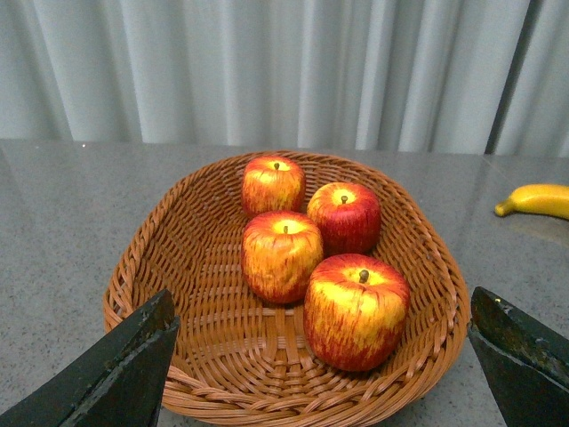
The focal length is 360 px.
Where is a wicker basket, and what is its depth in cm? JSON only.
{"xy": [244, 368], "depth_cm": 23.6}
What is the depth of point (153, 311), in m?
0.084
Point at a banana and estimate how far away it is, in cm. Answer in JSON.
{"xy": [542, 199], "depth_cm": 44.4}
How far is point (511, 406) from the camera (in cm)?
8.3
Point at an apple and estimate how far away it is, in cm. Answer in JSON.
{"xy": [356, 298], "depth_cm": 20.2}
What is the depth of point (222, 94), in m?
0.636
